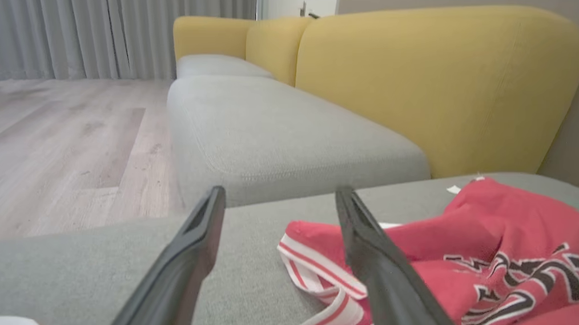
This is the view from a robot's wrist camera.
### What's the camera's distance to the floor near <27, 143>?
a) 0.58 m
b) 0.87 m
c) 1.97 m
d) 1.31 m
d)

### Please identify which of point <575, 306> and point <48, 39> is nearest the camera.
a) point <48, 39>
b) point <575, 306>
b)

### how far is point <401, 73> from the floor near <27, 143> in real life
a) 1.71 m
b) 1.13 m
a)

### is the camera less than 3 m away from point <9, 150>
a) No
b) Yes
b)

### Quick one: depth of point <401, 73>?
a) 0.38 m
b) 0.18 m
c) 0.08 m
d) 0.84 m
d)

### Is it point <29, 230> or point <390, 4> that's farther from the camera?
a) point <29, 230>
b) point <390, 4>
b)

